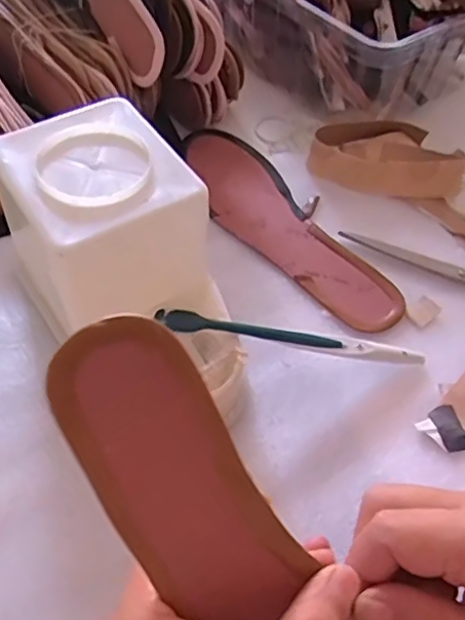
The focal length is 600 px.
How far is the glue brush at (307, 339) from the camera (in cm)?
38.3
